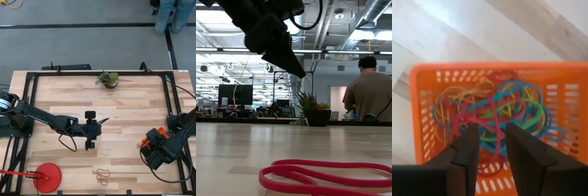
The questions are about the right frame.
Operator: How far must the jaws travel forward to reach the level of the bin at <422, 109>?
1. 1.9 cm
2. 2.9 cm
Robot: 2
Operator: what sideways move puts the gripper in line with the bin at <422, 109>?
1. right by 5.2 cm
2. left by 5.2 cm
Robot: 2
